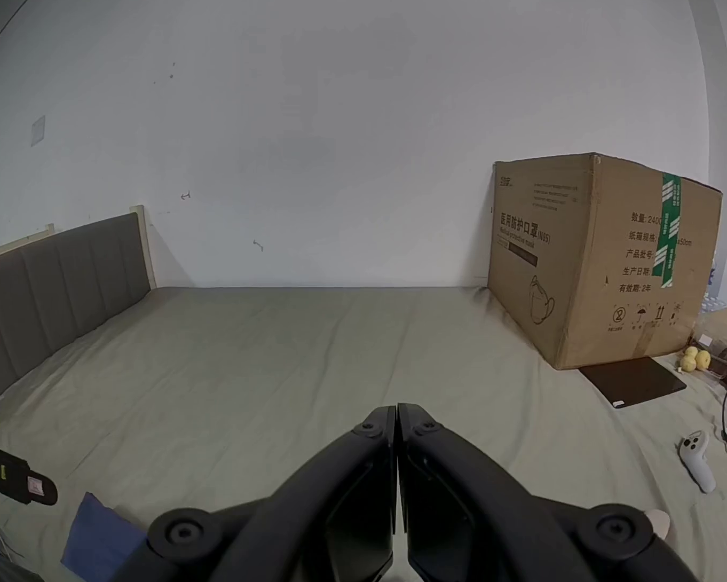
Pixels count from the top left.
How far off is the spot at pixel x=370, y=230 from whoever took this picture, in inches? Its depth is about 44.4 in.
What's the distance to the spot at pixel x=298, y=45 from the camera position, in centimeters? The spot at pixel x=298, y=45 sits about 88.6 cm away.
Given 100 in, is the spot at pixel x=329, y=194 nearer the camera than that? yes
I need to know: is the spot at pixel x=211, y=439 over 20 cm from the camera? yes
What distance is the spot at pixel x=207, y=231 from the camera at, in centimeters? I'd estimate 117.0 cm.
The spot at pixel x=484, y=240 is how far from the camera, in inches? I'd estimate 43.7 in.
